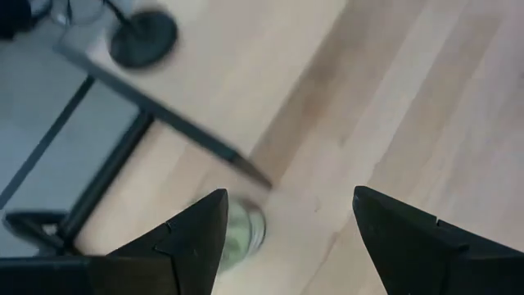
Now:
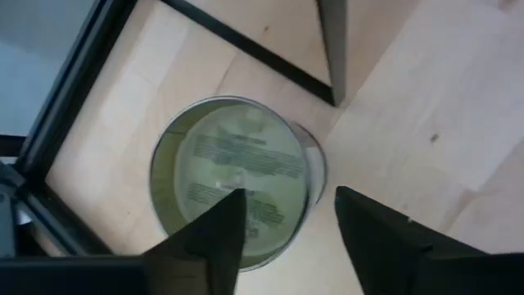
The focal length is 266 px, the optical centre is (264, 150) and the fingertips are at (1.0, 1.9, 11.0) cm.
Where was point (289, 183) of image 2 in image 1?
[242, 231]
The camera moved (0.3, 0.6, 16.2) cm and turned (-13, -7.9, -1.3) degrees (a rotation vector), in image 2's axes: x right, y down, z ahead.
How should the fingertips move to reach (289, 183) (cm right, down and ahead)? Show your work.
Same point in image 1: (242, 231)
Lens distortion: small, but there's too little parallax to triangulate reliably
Depth by eye ~ 11.7 cm
Right of the camera = (x - centre x) * depth / focal length = (289 - 264) * 11.7 / 266 = 1.1 cm
Down from the camera = (y - centre y) * depth / focal length = (183 - 150) * 11.7 / 266 = 1.5 cm
Offset = (right, down, depth) - fingertips = (1.1, 1.5, 11.7) - (1.0, 1.9, 11.0) = (0.1, -0.4, 0.7) cm
Is that point where the fingertips would close? maybe
